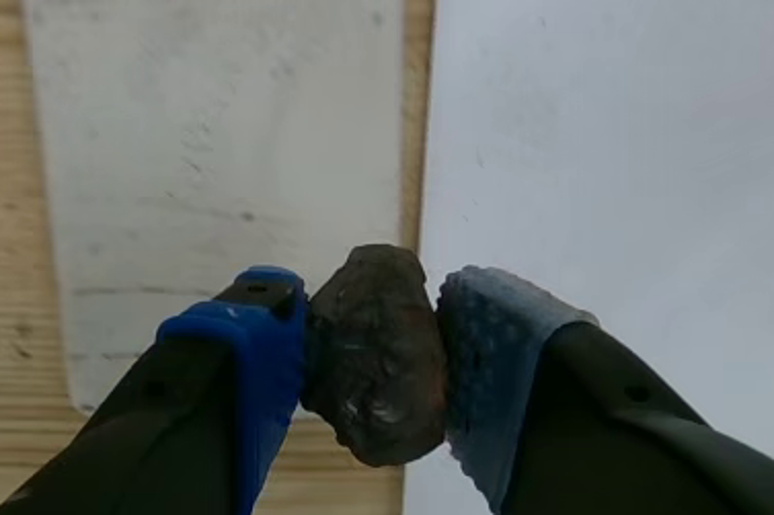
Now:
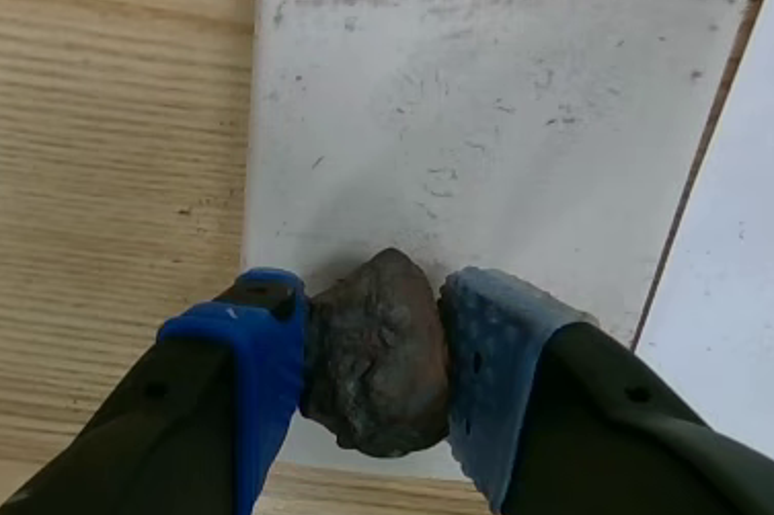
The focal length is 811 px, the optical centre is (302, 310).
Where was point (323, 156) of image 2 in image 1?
[97, 129]
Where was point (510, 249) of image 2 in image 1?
[272, 191]
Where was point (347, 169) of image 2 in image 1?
[120, 137]
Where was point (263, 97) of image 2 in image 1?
[40, 85]
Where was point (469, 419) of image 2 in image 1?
on the gripper
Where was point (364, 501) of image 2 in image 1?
hidden
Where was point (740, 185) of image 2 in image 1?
[467, 119]
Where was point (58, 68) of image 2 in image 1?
out of view
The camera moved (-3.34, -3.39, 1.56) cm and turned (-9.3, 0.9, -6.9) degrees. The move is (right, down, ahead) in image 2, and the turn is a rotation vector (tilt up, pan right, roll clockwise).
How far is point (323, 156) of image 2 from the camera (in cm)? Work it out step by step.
In image 1: (97, 129)
Lens distortion: small
With the camera's turn undone = (97, 129) rotated by (9.3, -0.9, 6.9) degrees = (105, -43)
Disparity in x = 105 - 323 = -218 px
Pixels from centre = 105 - 302 = -197 px
Depth = (focal length * move right - pixels from centre * move ahead) / disparity = (811 * (-3.34) - (-197) * 1.56) / (-218) = (-2708.74 - (-307.32)) / (-218) = -2401.42 / (-218) = 11.0 cm
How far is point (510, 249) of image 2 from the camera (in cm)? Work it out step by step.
In image 1: (272, 191)
Lens distortion: small
With the camera's turn undone = (272, 191) rotated by (9.3, -0.9, 6.9) degrees = (281, 49)
Disparity in x = 281 - 510 = -229 px
Pixels from centre = 281 - 302 = -21 px
Depth = (focal length * move right - pixels from centre * move ahead) / disparity = (811 * (-3.34) - (-21) * 1.56) / (-229) = (-2708.74 - (-32.76)) / (-229) = -2675.98 / (-229) = 11.7 cm
